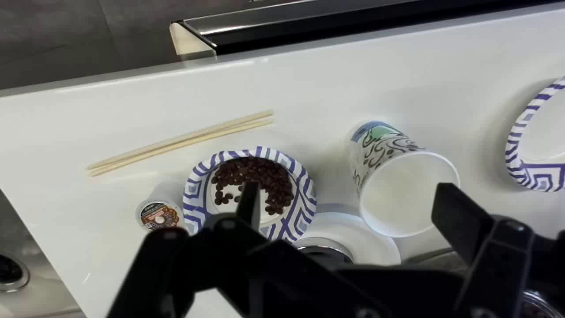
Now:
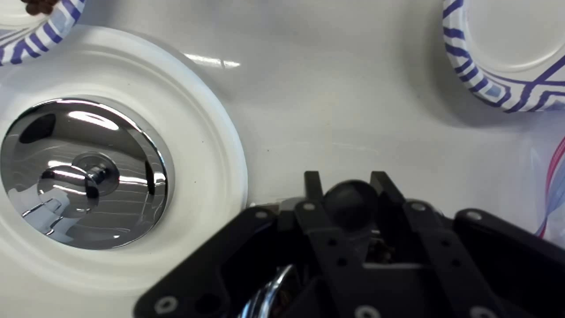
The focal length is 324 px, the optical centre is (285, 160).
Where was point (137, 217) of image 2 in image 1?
hidden
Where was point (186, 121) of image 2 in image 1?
[356, 235]
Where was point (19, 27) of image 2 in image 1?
[267, 224]
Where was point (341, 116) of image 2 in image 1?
hidden
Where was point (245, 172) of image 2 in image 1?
[397, 253]
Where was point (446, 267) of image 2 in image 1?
on the gripper
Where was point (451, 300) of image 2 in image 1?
on the gripper
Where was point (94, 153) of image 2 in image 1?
hidden
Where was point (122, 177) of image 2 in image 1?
hidden
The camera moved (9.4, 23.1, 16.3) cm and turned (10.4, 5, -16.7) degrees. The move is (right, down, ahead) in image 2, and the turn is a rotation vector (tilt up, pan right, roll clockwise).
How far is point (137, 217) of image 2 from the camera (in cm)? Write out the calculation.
Match in image 1: hidden, so can't triangulate
Depth by eye ≈ 27.2 cm
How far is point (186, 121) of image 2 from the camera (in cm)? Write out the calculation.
Match in image 1: (356, 235)
Lens distortion: small
With the camera's turn undone = (356, 235) rotated by (-10.4, -5, 16.7) degrees = (296, 313)
Shift in y = 313 - 121 = 192 px
Pixels from centre = 313 - 160 = 153 px
Depth = (focal length · move down - pixels from centre · move ahead) / shift = (324 · 23.1 - 153 · 16.3) / 192 = (7484.4 - 2493.9) / 192 = 4990.5 / 192 = 26.0 cm
